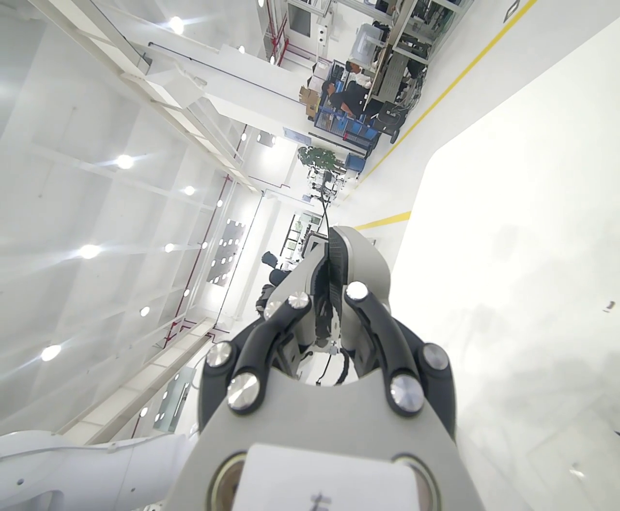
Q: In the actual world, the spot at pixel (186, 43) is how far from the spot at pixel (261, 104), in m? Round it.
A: 1.71
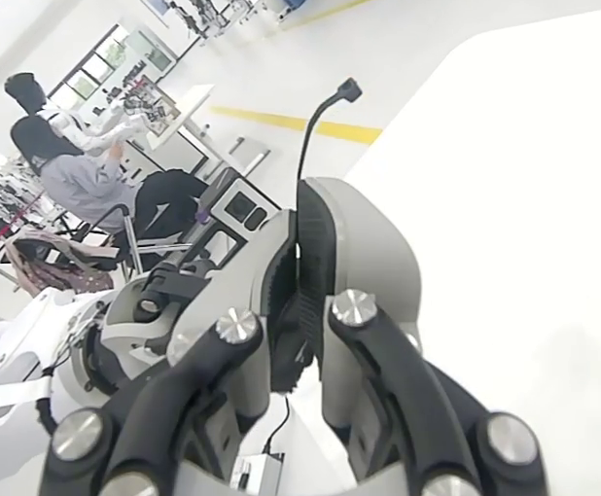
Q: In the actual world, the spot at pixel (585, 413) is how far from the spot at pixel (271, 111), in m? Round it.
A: 3.39
